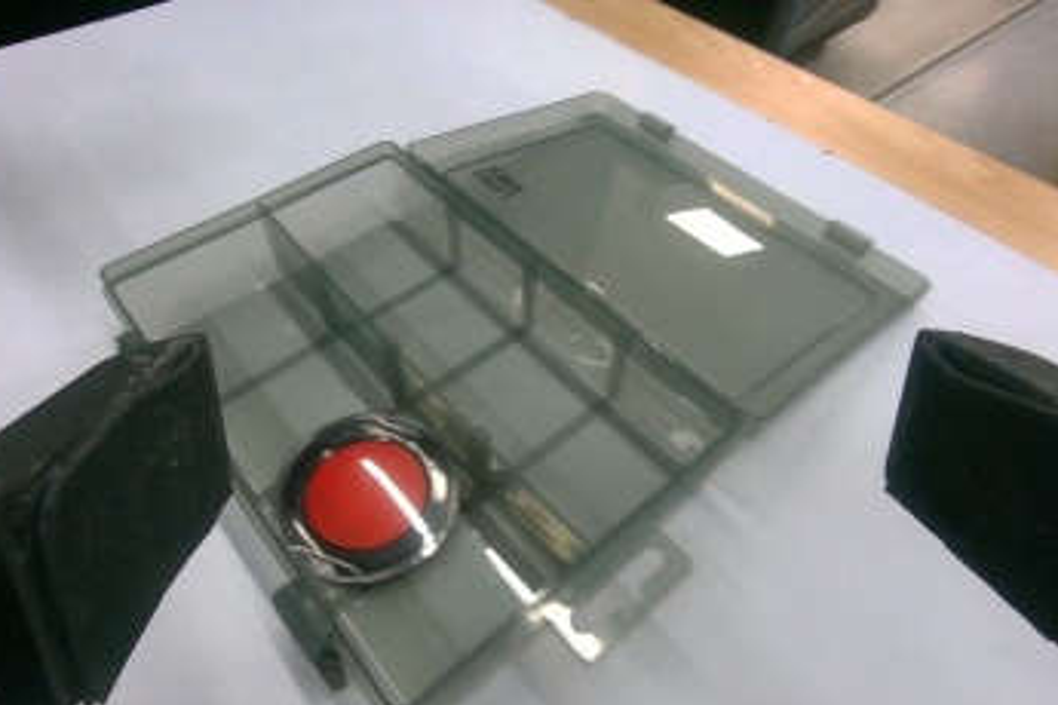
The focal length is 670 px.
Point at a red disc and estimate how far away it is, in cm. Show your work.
Position in the image: (366, 482)
Edges: (305, 495), (427, 495)
Apparent size = 427 - 305 = 122 px
Physical size: about 4.1 cm
Depth = focal length * physical size / apparent size = 670 * 4.1 / 122 = 22.5 cm
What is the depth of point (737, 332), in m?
0.276
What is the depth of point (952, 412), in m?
0.076
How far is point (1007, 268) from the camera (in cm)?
30.3
